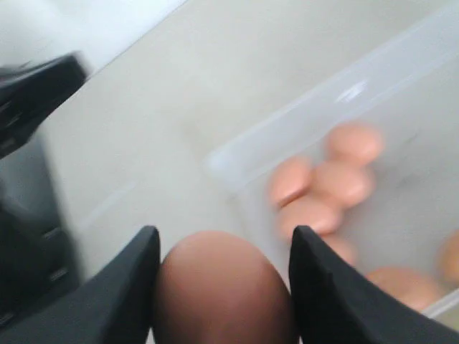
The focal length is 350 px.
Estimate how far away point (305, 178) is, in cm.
38.0
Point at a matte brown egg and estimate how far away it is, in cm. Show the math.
Pixel: (414, 289)
Opposite edges: (378, 269), (435, 301)
Size in the image = √((435 - 378)² + (301 - 269)²) = 65 px
Physical size ≈ 5.3 cm
Depth = focal length · physical size / size in the image = 350 · 5.3 / 65 = 28.5 cm
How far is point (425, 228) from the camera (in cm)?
32.9
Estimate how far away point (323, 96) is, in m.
0.43
